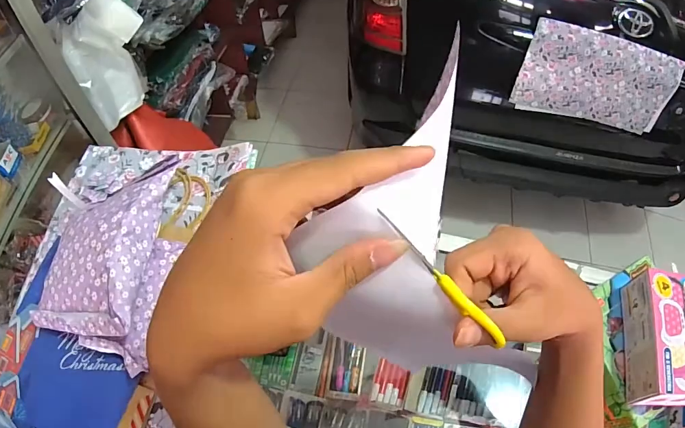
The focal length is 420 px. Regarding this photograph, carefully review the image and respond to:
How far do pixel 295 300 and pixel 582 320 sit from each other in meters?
0.204

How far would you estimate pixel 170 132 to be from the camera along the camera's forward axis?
105.8 cm

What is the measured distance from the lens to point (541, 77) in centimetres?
104.7

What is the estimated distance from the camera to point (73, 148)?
0.957 meters

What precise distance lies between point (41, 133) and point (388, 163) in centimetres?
80.9

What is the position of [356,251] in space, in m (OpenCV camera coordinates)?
(0.007, 0.019, 0.210)

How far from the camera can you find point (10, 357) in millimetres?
435

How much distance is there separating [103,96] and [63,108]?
0.118m

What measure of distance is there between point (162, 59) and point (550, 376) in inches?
63.79

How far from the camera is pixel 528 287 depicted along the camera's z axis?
0.246 metres

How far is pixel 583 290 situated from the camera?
258 mm

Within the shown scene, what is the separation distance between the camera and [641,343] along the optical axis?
0.323 m

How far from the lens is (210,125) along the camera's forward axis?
1.684 metres

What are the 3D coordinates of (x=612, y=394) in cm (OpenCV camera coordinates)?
(28.3, 17.9, 34.3)

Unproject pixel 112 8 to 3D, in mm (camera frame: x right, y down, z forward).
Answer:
(-493, -462, 736)

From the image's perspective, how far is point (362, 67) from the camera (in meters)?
1.298
